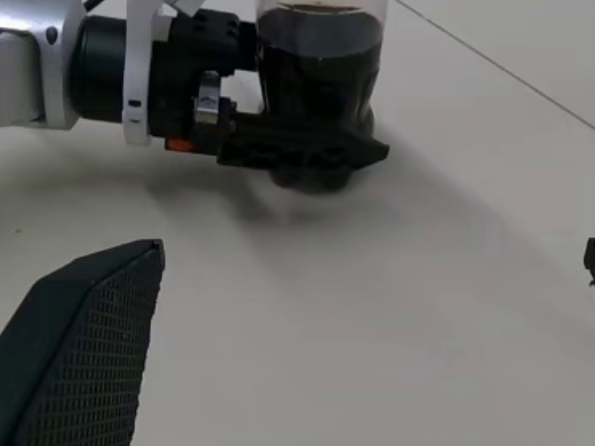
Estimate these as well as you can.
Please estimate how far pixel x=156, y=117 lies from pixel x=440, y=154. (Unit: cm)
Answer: 16.3
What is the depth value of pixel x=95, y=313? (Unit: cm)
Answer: 7.6
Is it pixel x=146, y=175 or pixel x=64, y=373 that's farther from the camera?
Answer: pixel x=146, y=175
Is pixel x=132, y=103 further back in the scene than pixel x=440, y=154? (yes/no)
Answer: No
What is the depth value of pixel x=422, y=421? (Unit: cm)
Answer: 23.7
